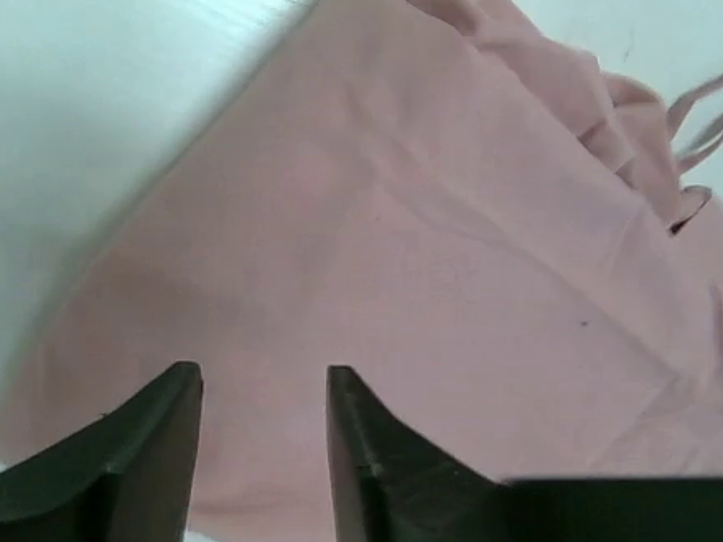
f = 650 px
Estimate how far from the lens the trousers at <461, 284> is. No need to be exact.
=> Close to 0.30 m.
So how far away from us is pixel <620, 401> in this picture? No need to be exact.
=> It's 0.36 m away.
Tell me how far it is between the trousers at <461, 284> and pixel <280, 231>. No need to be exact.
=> I get 0.09 m.
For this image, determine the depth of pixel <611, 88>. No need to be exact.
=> About 0.29 m from the camera.
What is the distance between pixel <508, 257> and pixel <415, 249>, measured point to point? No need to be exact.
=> Approximately 0.04 m.
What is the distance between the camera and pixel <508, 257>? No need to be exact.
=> Looks like 0.30 m.
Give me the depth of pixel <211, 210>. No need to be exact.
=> 0.25 m.
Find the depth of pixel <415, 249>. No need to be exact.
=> 0.28 m.
